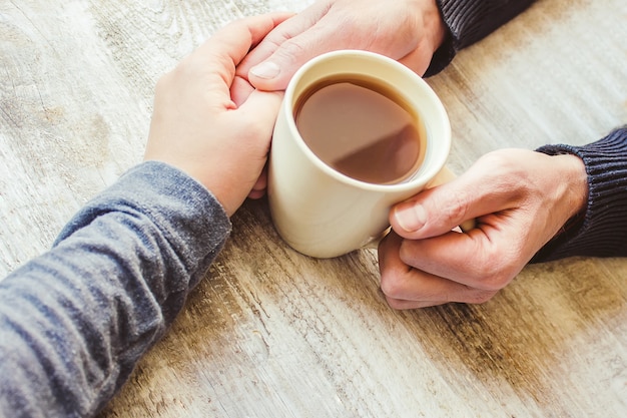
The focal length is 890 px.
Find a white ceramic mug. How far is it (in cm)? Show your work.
Position in the image: (332, 192)
Edges: (295, 249), (404, 66)
Size in pixels = √((404 − 295)² + (249 − 66)²) = 213 px
Actual size ≈ 10.8 cm
Distance from the camera = focal length × actual size / size in pixels = 890 × 10.8 / 213 = 45.1 cm
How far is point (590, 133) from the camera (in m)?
0.583
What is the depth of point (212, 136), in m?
0.469
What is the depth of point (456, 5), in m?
0.572
